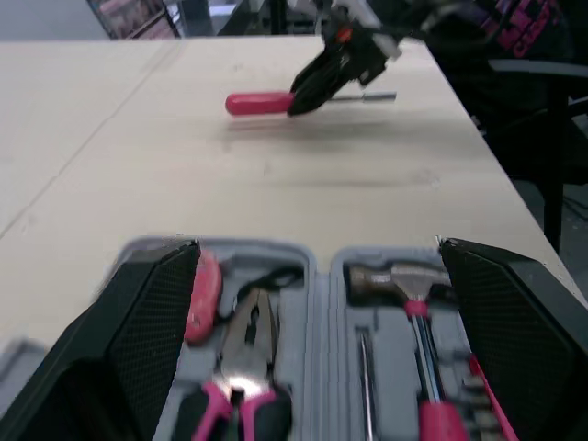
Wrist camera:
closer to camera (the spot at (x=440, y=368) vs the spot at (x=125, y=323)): The spot at (x=125, y=323).
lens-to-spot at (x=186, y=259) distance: 9.2 cm.
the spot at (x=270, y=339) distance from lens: 18.7 cm.
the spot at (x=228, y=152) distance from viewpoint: 34.2 cm.
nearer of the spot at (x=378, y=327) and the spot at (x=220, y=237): The spot at (x=378, y=327).
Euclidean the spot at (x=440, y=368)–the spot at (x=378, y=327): 3.5 cm.
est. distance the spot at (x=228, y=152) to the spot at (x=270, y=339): 20.6 cm.
